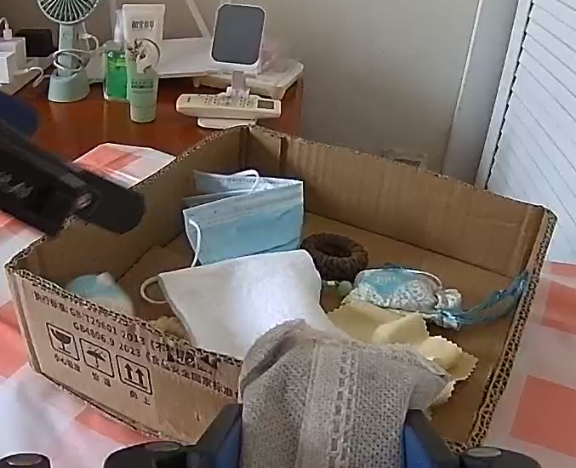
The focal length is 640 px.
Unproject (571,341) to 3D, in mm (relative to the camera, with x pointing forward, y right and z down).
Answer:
(405, 196, 73)

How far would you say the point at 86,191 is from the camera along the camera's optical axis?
208 millimetres

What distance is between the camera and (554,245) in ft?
2.480

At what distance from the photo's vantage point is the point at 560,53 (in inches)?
30.49

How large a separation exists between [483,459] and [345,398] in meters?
0.048

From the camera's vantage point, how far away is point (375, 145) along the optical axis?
1.119 m

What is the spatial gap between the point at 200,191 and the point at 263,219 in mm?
69

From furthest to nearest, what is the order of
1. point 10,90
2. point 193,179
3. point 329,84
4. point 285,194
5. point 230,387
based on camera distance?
point 329,84
point 10,90
point 193,179
point 285,194
point 230,387

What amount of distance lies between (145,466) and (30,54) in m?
0.967

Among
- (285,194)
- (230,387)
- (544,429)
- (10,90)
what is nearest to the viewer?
(230,387)

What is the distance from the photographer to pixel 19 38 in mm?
857

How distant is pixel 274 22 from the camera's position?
1005mm

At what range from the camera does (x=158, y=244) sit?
44.2 cm

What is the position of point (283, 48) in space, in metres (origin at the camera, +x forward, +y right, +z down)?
(0.940, -0.009, -0.283)

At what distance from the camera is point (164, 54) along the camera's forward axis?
3.055 feet

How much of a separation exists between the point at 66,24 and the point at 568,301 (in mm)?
728

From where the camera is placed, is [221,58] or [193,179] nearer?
[193,179]

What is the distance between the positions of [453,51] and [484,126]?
0.468ft

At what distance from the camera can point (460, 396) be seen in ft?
1.108

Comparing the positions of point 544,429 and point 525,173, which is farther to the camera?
point 525,173

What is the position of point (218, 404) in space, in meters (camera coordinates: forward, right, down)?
(0.280, -0.032, 0.077)

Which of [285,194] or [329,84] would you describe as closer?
[285,194]

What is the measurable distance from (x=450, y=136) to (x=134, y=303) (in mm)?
825
